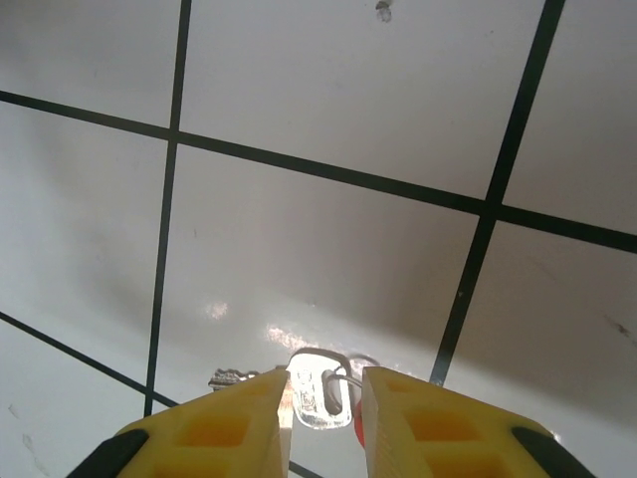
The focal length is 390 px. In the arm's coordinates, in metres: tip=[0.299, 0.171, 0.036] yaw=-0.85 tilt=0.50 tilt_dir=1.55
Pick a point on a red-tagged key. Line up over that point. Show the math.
Red-tagged key: at (318, 390)
Where the gripper would land: (359, 347)
Offset right in the picture ~ -0.013 m
Offset up in the picture ~ -0.016 m
Picture right, in the arm's axes = (cos(yaw), sin(yaw)) = (cos(-0.85), sin(-0.85)) = (0.660, -0.751)
Picture up, in the arm's axes = (-sin(yaw), cos(yaw)) = (0.751, 0.660)
Move = offset right * picture right + offset up * picture up = -0.013 * (0.660, -0.751) + (-0.016) * (0.751, 0.660) = (-0.021, -0.001) m
Target = tip + move = (0.299, 0.171) + (-0.021, -0.001) = (0.278, 0.170) m
Distance to move = sqrt((-0.021)**2 + (-0.001)**2) = 0.021 m
Already lined up (within 0.02 m)? 0.021 >= 0.02, so no
